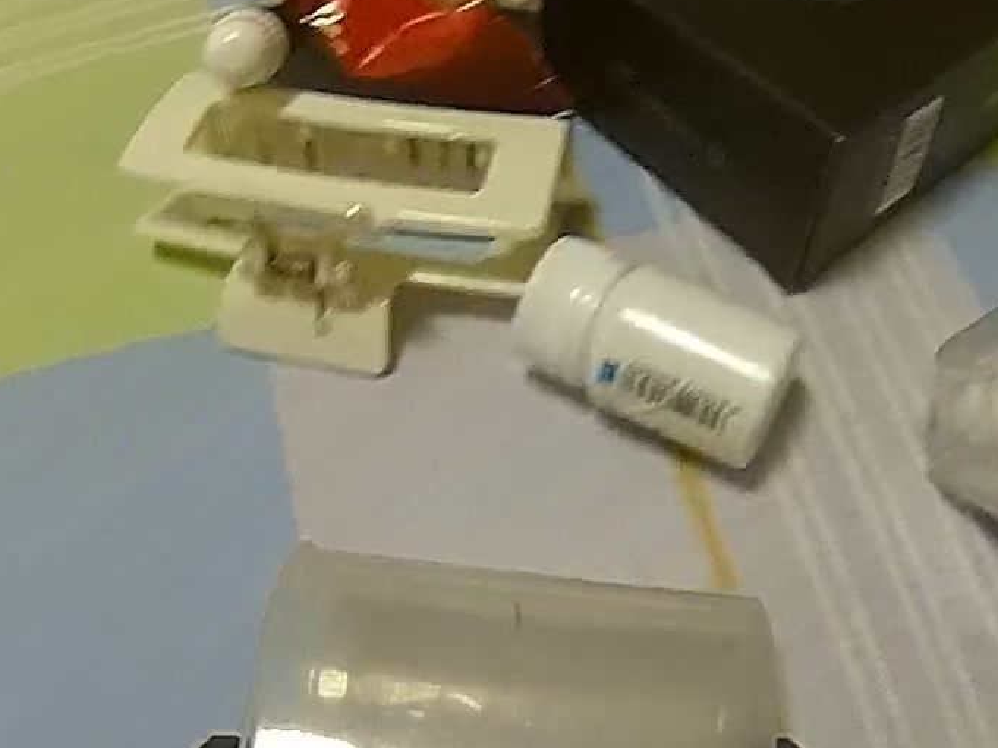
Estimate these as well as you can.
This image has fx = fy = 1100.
Prompt: In a per-half count of items, which half's total, right or left, does the white pill bottle at [661, 352] not add to?
Response: Left

Prompt: If only the right half of the picture were kept, would the black shaver box at [817, 22] be cropped out?
Response: No

